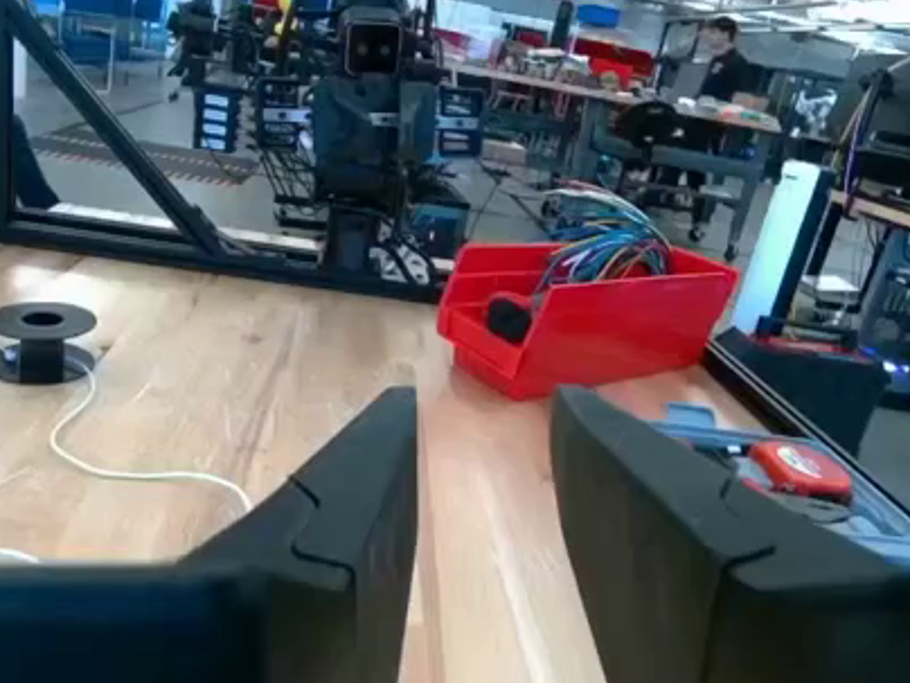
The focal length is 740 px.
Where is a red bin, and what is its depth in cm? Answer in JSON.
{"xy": [620, 327], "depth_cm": 60.4}
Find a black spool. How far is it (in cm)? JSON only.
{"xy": [34, 361], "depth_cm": 46.4}
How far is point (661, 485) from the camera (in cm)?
7.3
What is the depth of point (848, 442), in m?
2.210
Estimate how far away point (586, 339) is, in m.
0.580
